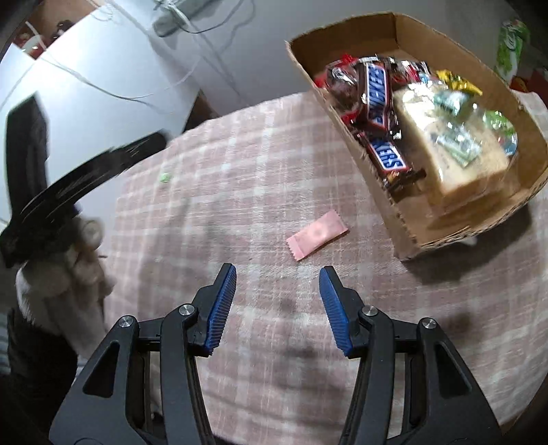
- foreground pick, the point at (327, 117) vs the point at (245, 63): The point at (327, 117)
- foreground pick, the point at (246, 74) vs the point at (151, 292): The point at (151, 292)
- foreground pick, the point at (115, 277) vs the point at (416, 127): The point at (416, 127)
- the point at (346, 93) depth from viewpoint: 16 cm
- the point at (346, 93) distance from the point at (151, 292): 32 cm
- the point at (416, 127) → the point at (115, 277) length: 46 cm
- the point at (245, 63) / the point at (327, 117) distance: 53 cm
